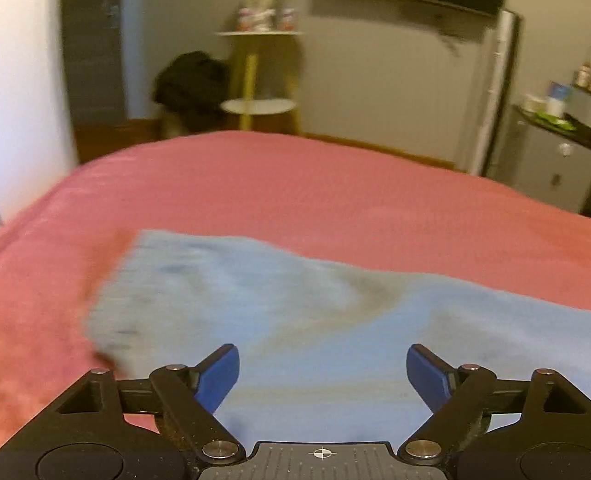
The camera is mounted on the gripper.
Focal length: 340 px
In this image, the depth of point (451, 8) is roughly 136.0 cm.
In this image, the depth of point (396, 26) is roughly 154.6 cm.
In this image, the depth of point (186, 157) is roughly 63.0 cm.
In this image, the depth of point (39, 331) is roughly 29.4 cm.
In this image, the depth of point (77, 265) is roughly 38.1 cm.
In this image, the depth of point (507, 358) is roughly 27.6 cm.
